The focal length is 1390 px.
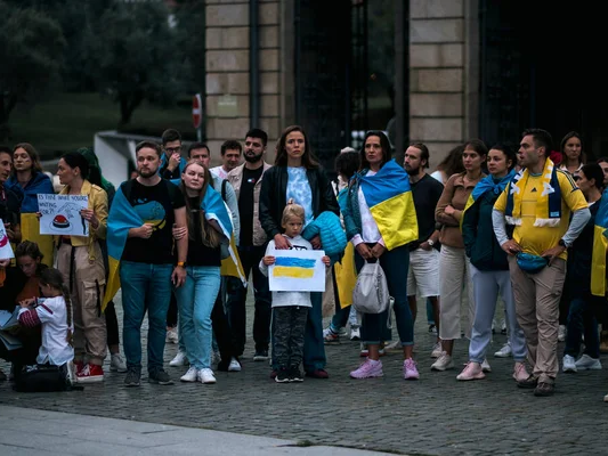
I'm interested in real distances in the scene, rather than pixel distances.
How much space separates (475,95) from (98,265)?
13073mm

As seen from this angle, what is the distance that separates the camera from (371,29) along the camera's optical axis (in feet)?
211

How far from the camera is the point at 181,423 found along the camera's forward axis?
369 inches

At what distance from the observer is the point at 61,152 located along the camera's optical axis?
5900 centimetres

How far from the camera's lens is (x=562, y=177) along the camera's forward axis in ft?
34.7

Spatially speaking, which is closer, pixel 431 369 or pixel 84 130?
pixel 431 369

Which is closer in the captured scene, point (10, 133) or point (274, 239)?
point (274, 239)

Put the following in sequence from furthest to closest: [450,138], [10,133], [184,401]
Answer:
[10,133], [450,138], [184,401]

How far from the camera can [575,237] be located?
1048 cm

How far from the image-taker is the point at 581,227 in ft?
34.3

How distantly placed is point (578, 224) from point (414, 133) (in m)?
13.6

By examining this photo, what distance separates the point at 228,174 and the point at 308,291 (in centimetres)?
192

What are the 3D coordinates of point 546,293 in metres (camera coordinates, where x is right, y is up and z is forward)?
(1.84, -0.50, 10.52)

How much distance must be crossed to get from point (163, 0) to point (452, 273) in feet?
206

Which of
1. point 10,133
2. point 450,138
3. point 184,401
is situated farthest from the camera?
point 10,133

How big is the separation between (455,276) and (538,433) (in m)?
3.26

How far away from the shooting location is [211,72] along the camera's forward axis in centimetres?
2638

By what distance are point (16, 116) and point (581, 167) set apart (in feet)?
193

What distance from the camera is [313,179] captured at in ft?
38.8

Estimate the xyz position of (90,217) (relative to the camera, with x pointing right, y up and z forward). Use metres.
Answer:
(-1.75, 0.09, 11.37)

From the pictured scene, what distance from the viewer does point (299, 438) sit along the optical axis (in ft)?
28.8

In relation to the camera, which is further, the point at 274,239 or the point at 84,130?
the point at 84,130

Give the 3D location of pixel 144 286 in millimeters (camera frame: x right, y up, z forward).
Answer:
(-1278, -470, 11094)
